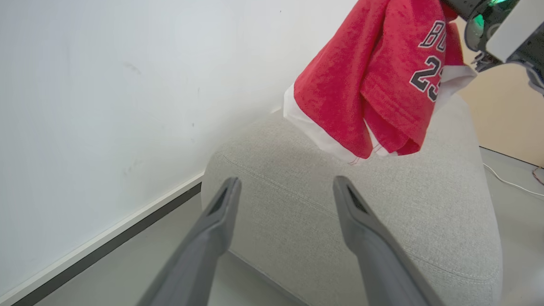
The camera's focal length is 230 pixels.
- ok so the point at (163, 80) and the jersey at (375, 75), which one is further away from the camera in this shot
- Out of the point at (163, 80) and the jersey at (375, 75), the one further from the camera is the point at (163, 80).
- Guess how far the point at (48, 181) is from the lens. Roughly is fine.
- From the lens, the point at (48, 181) is about 43 cm away.
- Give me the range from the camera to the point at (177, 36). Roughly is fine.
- The distance from the camera to the point at (177, 36) is 55 cm.
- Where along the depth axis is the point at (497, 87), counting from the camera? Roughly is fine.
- From where the picture was taken, the point at (497, 87) is about 117 cm away.
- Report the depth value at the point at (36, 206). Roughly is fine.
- Relative to the camera, the point at (36, 206) sits at a depth of 43 cm.
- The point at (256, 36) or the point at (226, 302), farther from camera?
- Between the point at (256, 36) and the point at (226, 302), the one lying at greater depth is the point at (256, 36).
